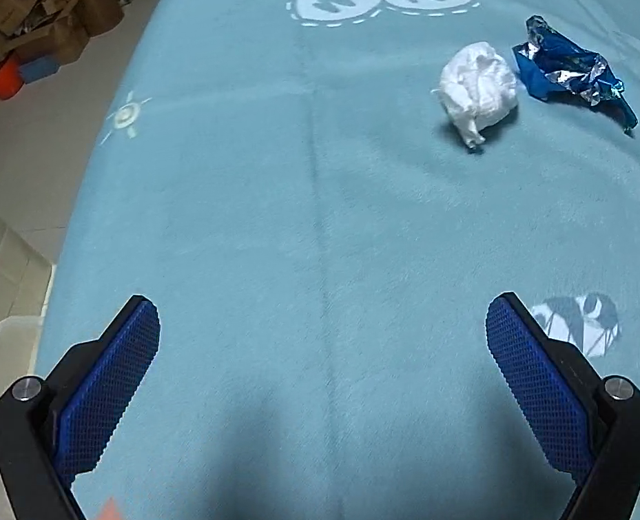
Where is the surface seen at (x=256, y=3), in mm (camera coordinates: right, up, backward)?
(-56, 217, -313)

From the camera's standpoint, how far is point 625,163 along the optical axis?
0.198 meters

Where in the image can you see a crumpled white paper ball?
(479, 89)

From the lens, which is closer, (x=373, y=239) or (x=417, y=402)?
(x=417, y=402)

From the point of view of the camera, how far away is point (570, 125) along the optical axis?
21.5 centimetres

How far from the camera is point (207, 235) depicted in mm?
214

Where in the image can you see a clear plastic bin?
(3, 353)

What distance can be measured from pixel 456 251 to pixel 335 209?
63mm

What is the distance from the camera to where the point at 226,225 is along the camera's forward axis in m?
0.215

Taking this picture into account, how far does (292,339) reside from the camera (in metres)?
0.185

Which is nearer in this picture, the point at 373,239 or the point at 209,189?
the point at 373,239

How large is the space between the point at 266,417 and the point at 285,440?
0.043 feet

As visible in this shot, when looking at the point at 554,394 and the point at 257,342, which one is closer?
the point at 554,394

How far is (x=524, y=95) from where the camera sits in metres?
0.229

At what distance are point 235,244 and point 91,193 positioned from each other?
112 mm

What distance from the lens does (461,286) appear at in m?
0.184

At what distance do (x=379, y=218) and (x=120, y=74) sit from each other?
1.779 metres

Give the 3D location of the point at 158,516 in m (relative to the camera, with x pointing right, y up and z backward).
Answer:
(-0.069, -0.116, -0.153)

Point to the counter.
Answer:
[255,229]

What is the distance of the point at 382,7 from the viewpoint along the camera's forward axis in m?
0.287
